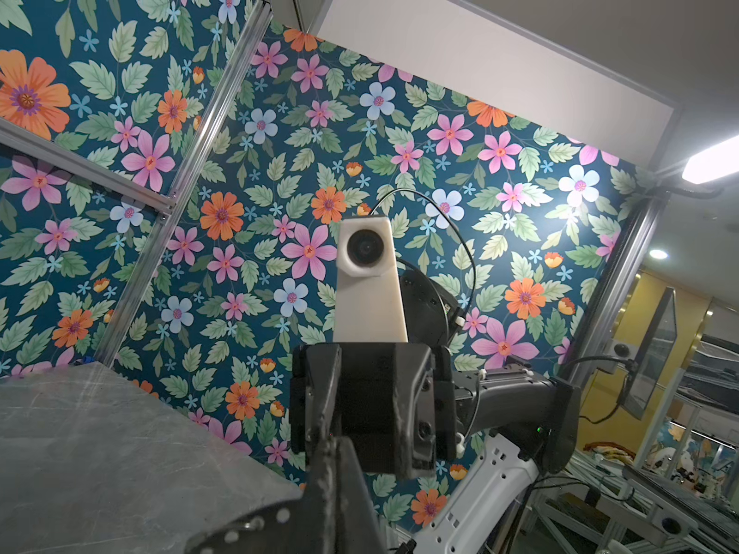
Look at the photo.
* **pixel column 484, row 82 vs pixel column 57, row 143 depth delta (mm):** 408
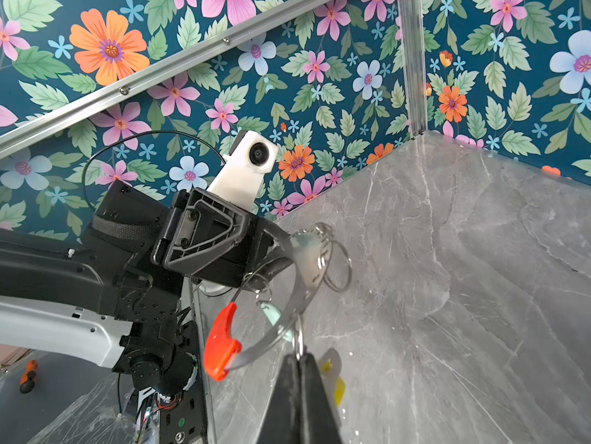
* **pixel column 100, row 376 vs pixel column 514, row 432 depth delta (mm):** 245
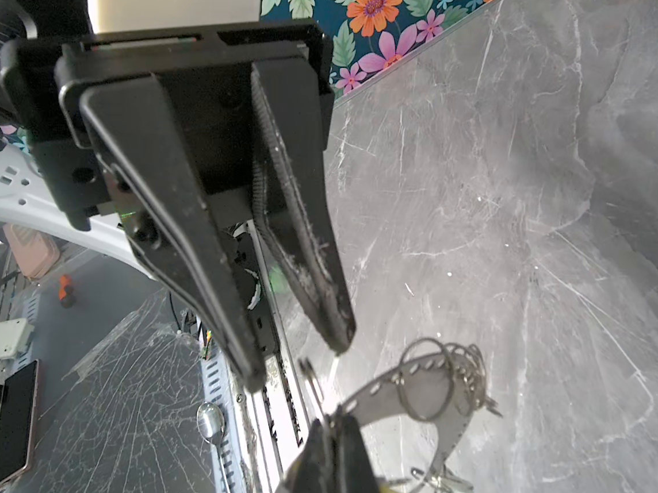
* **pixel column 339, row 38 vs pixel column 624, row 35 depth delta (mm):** 163
